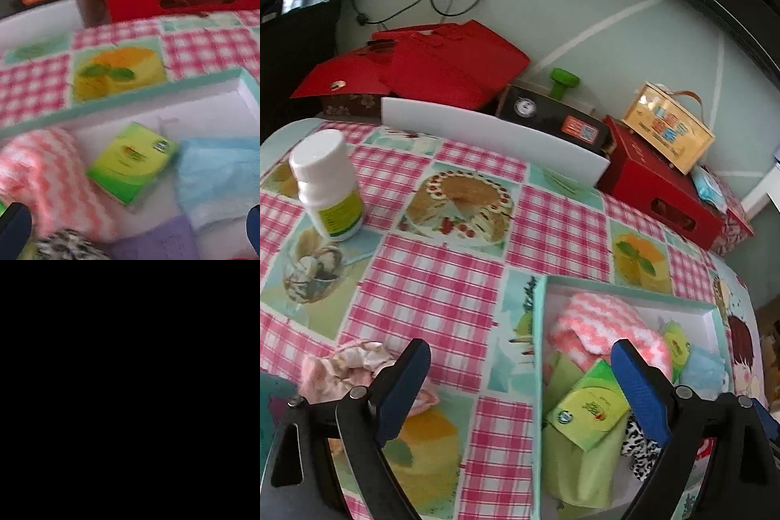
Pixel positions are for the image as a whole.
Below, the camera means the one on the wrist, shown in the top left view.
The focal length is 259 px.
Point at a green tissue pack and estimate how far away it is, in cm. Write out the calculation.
Position in the image: (132, 160)
Edges: (106, 190), (156, 133)
Size in pixels = √((156 - 106)² + (190 - 133)²) = 76 px
True size ≈ 6.2 cm
Distance = focal length × true size / size in pixels = 259 × 6.2 / 76 = 21.1 cm
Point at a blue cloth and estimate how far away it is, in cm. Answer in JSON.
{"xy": [225, 177], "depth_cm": 17.7}
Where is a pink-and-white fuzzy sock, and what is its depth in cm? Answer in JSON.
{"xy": [48, 168], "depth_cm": 17.0}
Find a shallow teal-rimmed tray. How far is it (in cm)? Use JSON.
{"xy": [258, 101], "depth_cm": 22.6}
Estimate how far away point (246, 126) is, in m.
0.230
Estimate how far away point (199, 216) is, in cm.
16.5
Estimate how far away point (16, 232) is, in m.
0.089
